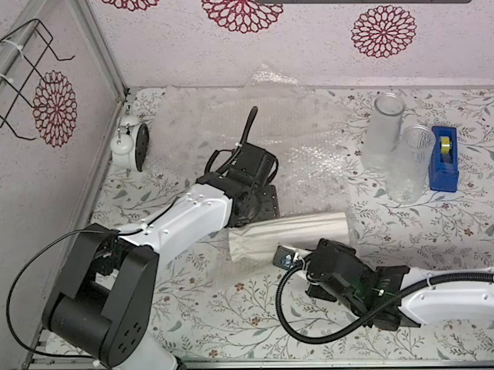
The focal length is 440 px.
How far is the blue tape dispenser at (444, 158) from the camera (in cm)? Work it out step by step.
Endpoints: (444, 126), (444, 190)
Actual size ≈ 15.5 cm
Apparent size = 190 - 126 = 64 px
Distance = focal length × actual size / apparent size = 440 × 15.5 / 64 = 106.6 cm
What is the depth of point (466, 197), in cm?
101.9
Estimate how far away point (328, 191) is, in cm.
102.7
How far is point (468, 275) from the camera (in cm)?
53.8
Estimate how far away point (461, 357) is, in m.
0.802
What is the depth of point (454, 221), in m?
0.981
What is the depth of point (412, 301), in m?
0.582
